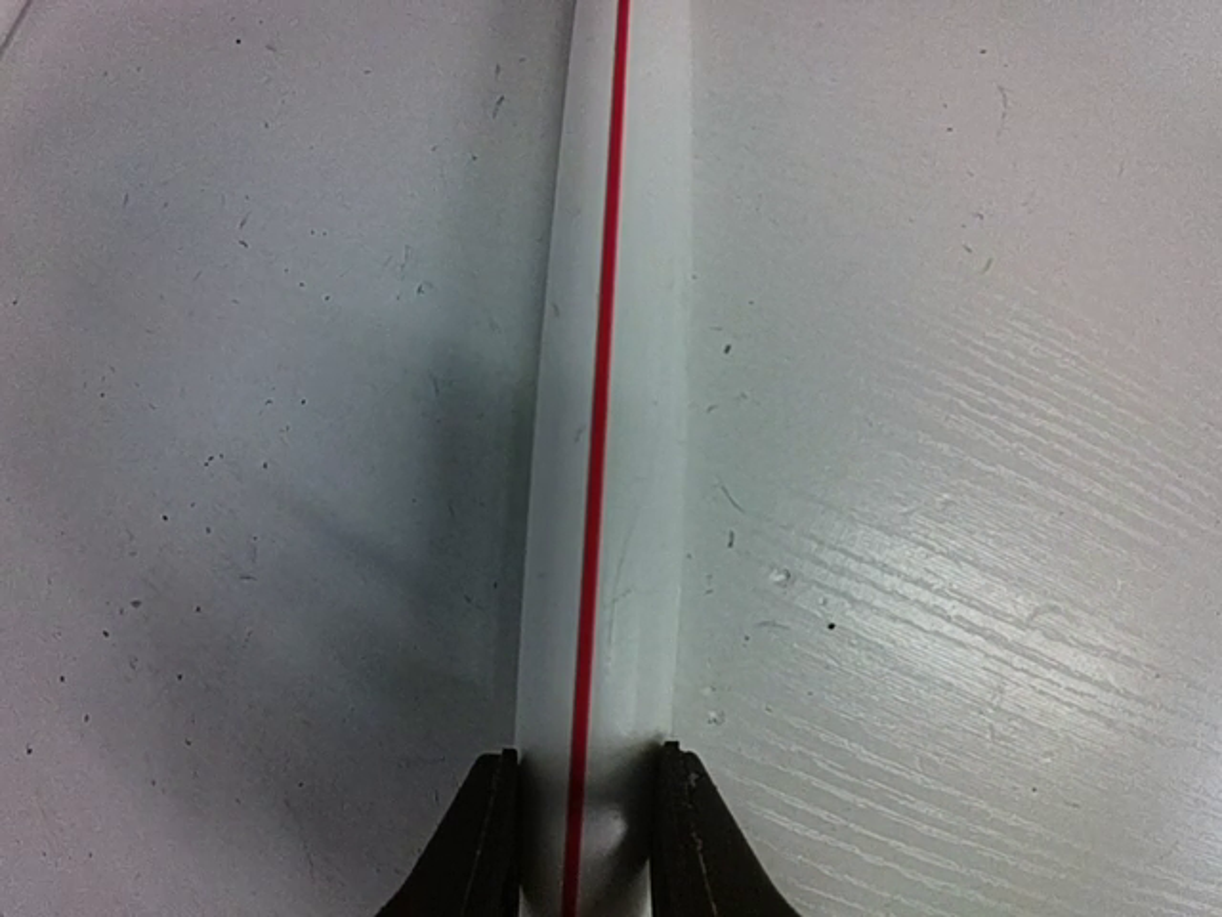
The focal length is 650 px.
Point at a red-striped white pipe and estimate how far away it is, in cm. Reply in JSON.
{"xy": [604, 539], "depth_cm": 10.2}
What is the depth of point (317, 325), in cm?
13.5
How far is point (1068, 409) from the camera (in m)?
0.102
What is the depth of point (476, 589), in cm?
11.9
